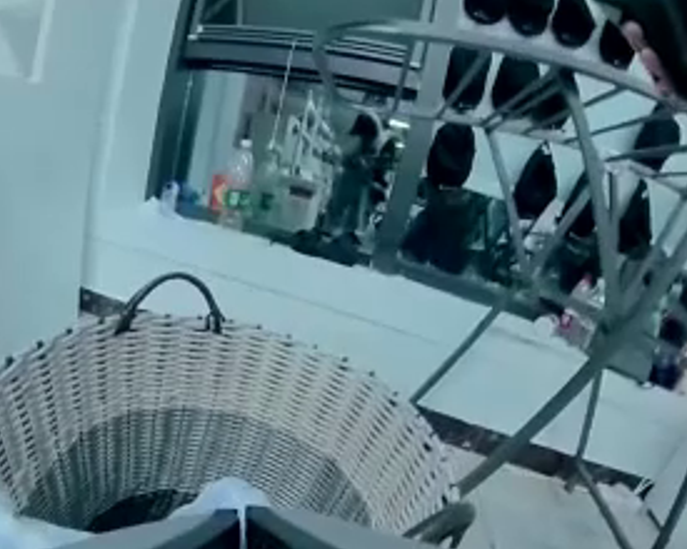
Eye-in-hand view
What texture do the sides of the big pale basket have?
Woven

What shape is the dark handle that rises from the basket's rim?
The handle is a curved arch.

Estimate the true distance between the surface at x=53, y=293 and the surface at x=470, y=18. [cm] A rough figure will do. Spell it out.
one hundred seventy-one centimetres

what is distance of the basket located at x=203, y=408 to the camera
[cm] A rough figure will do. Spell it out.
forty-eight centimetres

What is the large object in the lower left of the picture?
A pale basket

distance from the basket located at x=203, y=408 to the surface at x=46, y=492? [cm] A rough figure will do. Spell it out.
twenty-four centimetres

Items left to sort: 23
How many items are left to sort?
There are 23 items left to sort.

